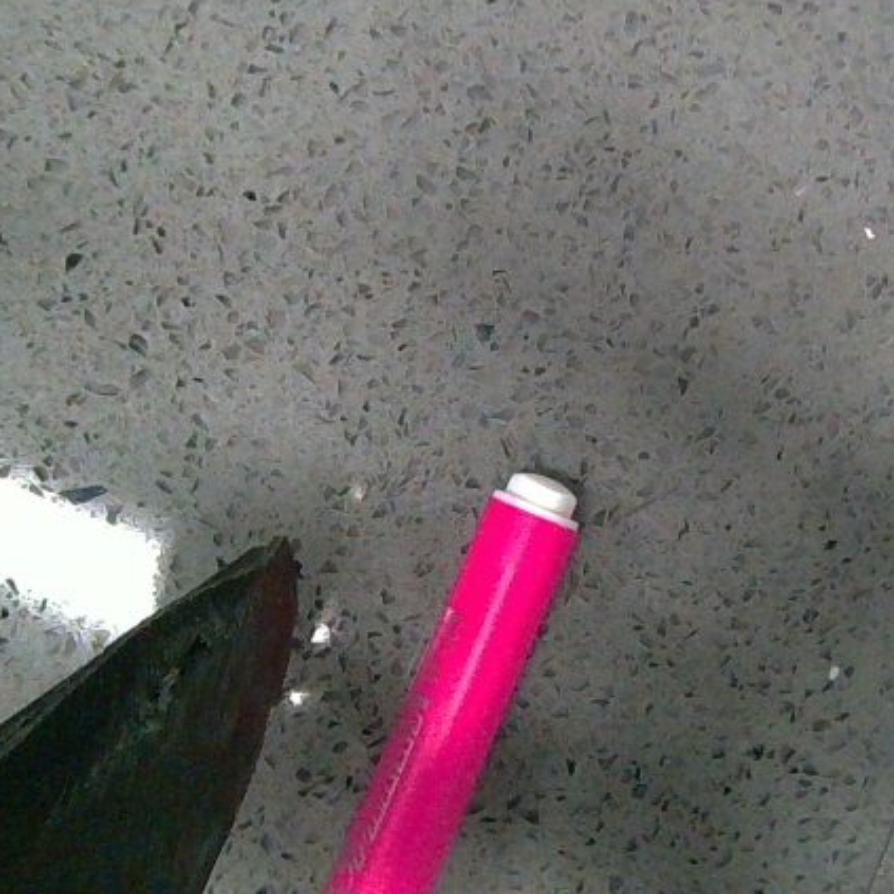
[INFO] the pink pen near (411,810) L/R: left
